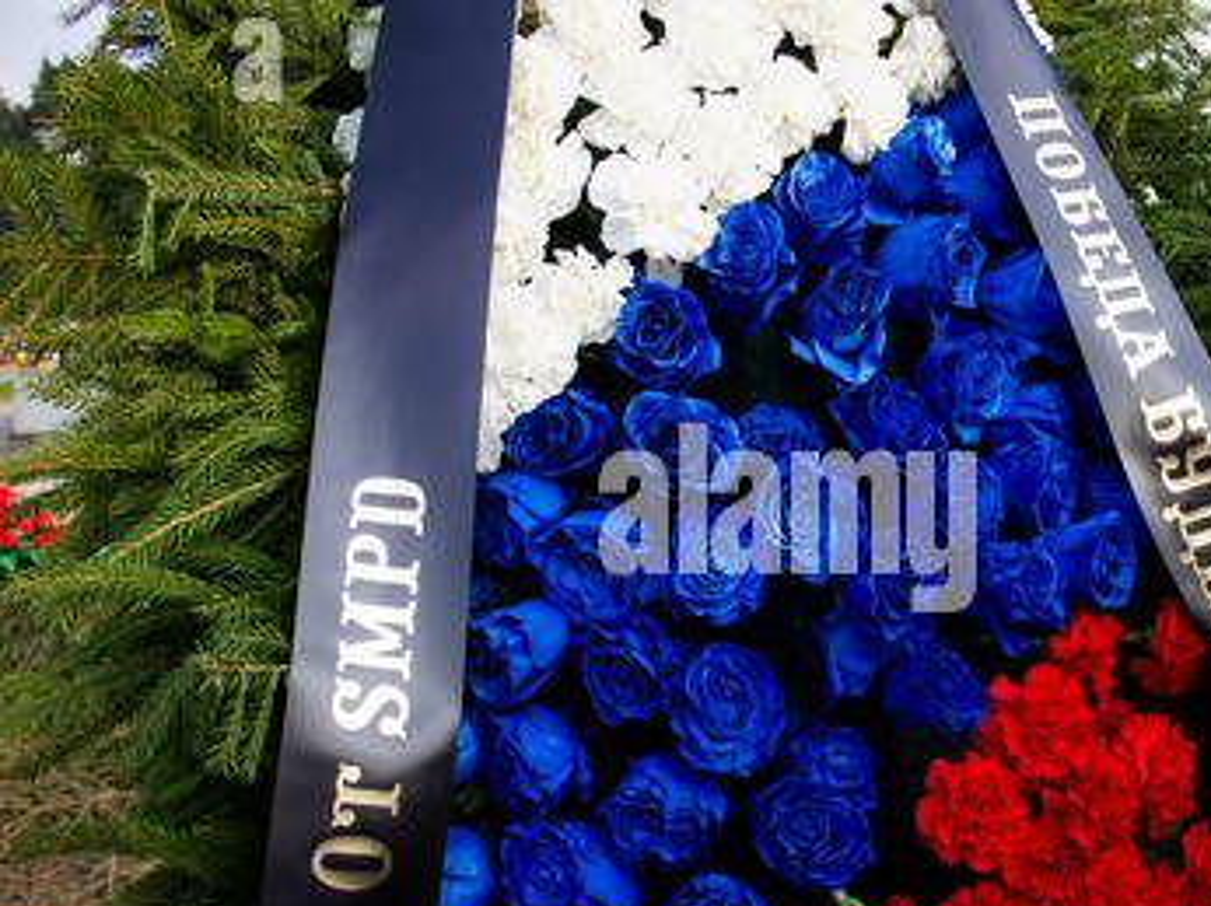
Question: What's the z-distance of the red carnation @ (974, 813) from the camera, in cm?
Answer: 90.0 centimeters.

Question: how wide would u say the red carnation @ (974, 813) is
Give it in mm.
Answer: 55 millimeters.

